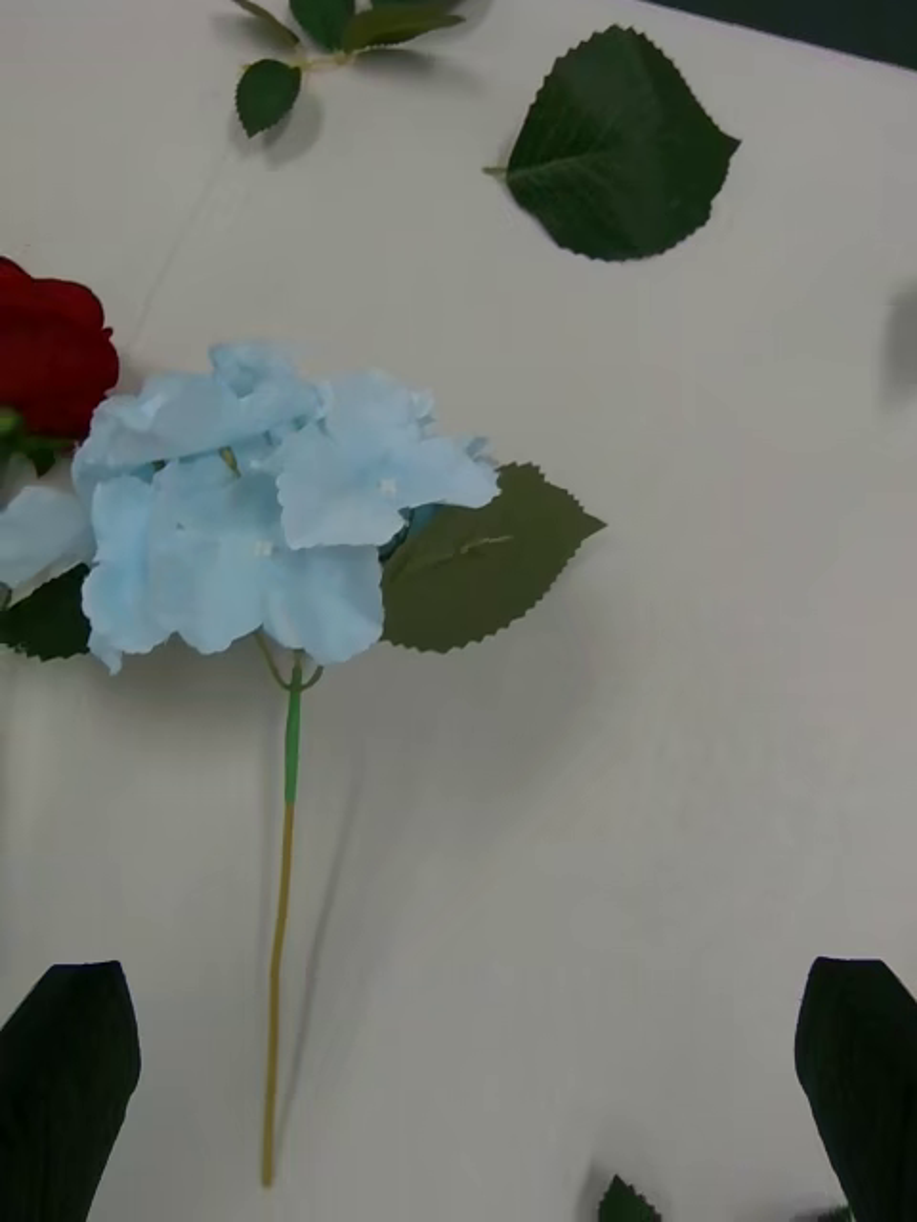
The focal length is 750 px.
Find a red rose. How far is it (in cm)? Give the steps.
Pixel: (56, 354)
Edges: (59, 281), (59, 436)
Apparent size = 436 − 281 = 155 px
Actual size ≈ 5.5 cm
Distance = focal length × actual size / apparent size = 750 × 5.5 / 155 = 26.6 cm
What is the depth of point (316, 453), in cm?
20.4
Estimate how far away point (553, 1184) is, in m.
0.26
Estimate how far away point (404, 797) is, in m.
0.29
